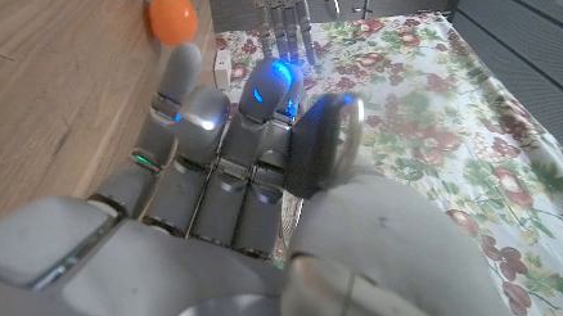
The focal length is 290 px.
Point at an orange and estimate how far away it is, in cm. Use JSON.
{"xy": [174, 22], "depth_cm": 42.9}
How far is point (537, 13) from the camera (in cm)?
135.4
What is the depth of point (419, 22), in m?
1.045
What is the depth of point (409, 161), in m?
0.673
